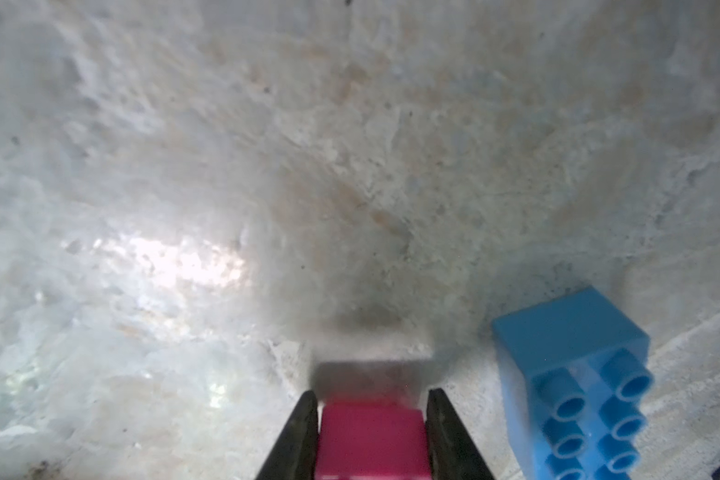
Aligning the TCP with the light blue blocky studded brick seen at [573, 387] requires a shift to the right.
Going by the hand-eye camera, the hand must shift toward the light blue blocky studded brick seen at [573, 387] up.
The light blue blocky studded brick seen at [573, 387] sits 7.5 cm from the camera.
